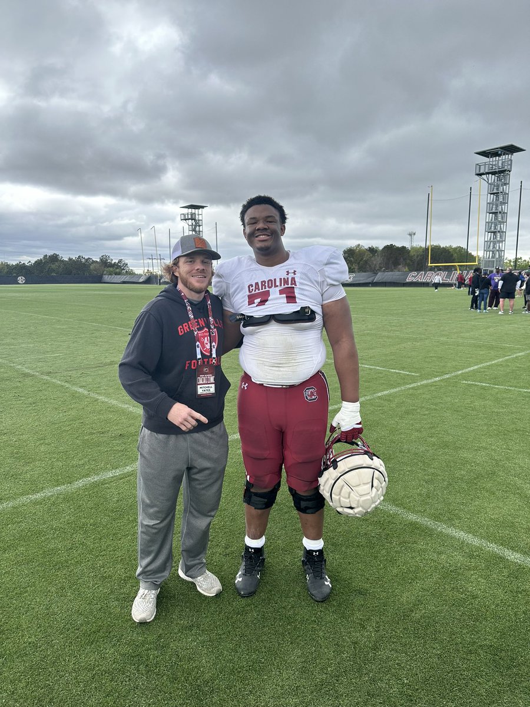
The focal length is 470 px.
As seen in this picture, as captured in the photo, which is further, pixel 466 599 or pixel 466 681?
pixel 466 599

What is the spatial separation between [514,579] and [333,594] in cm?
112

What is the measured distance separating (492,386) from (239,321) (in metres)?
5.85

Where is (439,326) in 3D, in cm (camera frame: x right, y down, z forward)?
(542, -85, 1459)

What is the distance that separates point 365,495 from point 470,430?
336 cm

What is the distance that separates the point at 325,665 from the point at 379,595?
612mm

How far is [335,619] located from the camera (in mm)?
2516

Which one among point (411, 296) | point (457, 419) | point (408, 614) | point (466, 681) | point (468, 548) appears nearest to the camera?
point (466, 681)

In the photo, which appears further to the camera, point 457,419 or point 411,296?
point 411,296

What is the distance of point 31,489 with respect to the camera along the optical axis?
395 centimetres

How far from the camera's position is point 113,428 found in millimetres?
5449

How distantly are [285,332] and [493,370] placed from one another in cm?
696

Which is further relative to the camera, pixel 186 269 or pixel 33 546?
pixel 33 546

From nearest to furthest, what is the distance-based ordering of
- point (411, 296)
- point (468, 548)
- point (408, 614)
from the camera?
point (408, 614) < point (468, 548) < point (411, 296)

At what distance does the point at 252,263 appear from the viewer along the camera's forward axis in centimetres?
287

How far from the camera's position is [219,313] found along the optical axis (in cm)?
276

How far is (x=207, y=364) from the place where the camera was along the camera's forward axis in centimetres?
259

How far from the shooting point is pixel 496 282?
2077cm

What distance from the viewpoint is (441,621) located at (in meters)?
2.50

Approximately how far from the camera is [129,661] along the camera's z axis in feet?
7.38

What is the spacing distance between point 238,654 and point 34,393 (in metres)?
5.69

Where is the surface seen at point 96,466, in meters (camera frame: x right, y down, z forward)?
(-1.58, 1.06, 4.39)

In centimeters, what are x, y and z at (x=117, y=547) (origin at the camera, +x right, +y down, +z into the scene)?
(-100, 131, 317)
